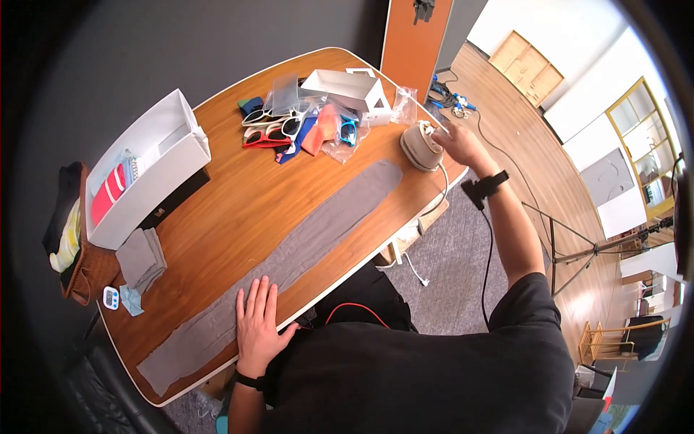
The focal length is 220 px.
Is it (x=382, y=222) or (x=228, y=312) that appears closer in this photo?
(x=228, y=312)

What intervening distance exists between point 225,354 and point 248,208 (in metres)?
0.345

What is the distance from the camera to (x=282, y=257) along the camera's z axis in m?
0.456

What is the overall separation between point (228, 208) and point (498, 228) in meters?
0.590

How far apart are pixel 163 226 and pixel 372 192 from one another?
56.6cm

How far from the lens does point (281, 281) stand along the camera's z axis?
44.2 centimetres

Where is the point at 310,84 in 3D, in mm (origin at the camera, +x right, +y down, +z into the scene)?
(-124, -399, 538)

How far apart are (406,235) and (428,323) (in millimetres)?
536

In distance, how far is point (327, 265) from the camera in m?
0.468

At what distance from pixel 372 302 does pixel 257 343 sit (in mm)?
318

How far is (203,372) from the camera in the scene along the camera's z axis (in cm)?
33.4

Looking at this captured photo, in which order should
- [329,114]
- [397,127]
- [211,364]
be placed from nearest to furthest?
[211,364], [329,114], [397,127]

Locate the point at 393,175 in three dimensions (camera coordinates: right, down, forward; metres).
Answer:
(0.099, -0.123, 0.552)

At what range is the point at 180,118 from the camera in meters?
0.401

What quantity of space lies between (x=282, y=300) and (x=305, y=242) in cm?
13.6

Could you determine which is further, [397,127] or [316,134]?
[397,127]

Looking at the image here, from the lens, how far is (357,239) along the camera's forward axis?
49.7cm

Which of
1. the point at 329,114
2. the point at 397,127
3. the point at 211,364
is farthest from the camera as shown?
the point at 397,127

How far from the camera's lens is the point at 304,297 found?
0.443 m

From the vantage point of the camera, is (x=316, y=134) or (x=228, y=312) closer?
(x=228, y=312)

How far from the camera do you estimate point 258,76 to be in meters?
0.604

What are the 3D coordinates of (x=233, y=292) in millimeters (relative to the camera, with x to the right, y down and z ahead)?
(-264, 150, 416)

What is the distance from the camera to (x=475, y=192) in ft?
1.356
